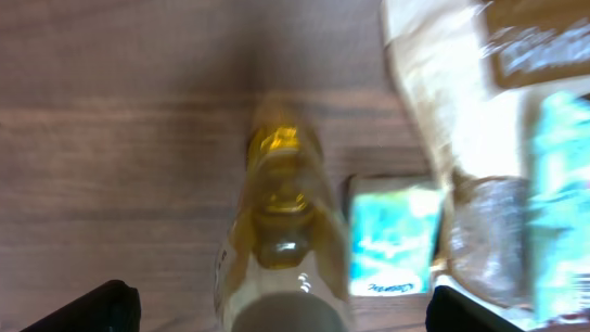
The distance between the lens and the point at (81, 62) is 0.199 meters.
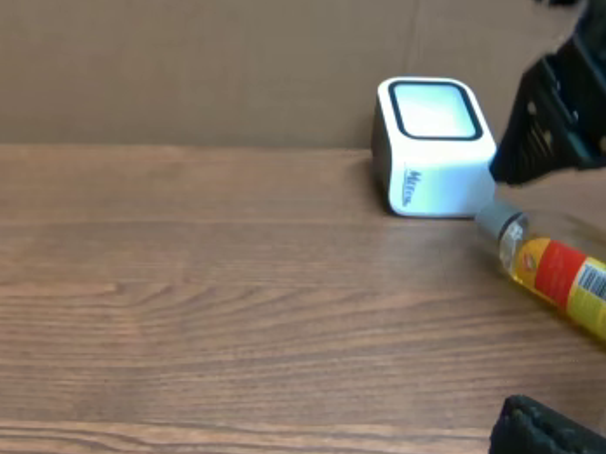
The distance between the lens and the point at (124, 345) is 0.343 meters.
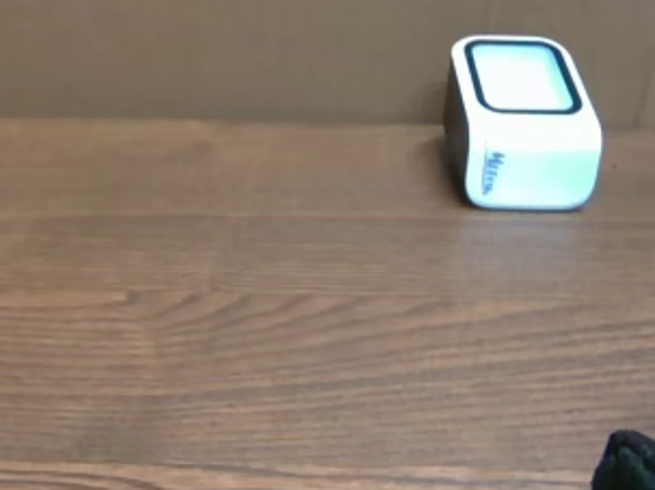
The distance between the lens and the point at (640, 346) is 0.393 meters.
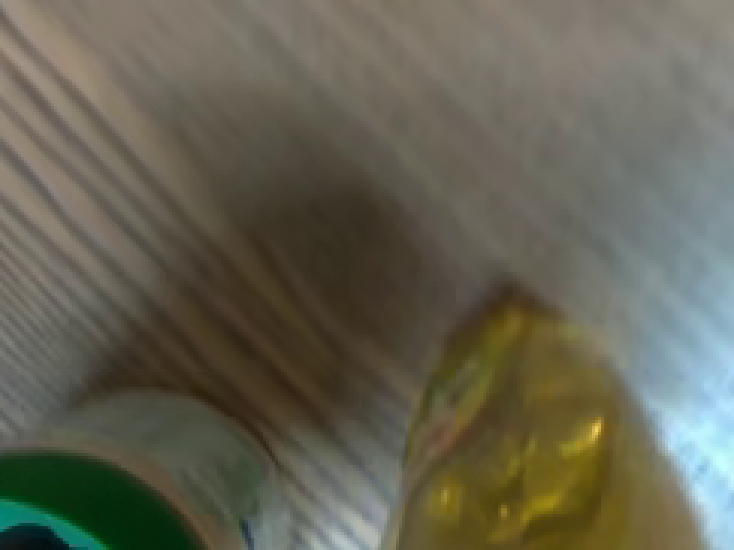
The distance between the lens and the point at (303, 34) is 0.232 meters.
